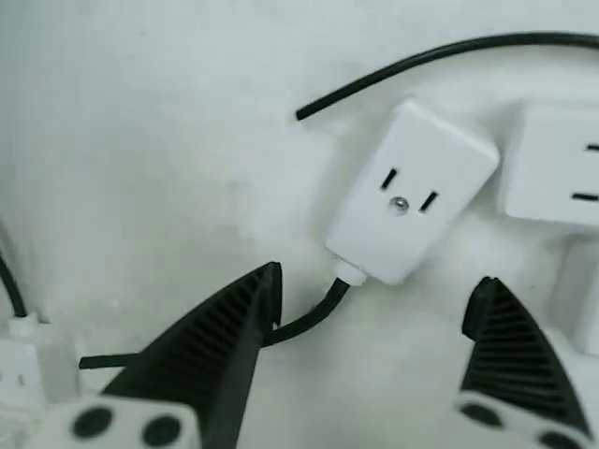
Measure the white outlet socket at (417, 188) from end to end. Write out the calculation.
Real span ≈ 5.4 cm
Endpoints: (369, 274), (453, 125)
Apparent span = √((453 − 369)² + (274 − 125)²) = 171 px
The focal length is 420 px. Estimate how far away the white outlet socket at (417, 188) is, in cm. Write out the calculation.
Depth = focal length × real span ÷ apparent span = 420 × 5.4 ÷ 171 = 13.3 cm
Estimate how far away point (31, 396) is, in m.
0.19
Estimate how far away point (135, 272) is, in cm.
18.5
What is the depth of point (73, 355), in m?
0.21
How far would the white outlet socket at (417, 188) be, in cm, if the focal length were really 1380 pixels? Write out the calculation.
Depth = focal length × real span ÷ apparent span = 1380 × 5.4 ÷ 171 = 43.6 cm
